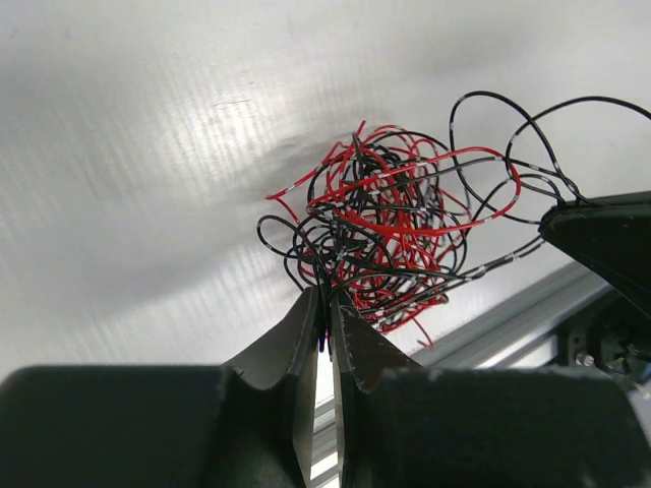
Of the spot at pixel (624, 114) and the spot at pixel (112, 216), the shallower in depth is the spot at pixel (112, 216).
The distance separating the spot at pixel (112, 216) and the spot at pixel (151, 129) is roughly 38 mm.
In terms of distance to the camera, between the spot at pixel (216, 296) and the spot at pixel (180, 74) the larger belongs to the spot at pixel (216, 296).
The distance from the camera to the spot at pixel (199, 473) is 36 mm.
The direct distance between the spot at pixel (180, 74) and the spot at pixel (135, 48) works out to 18 mm.
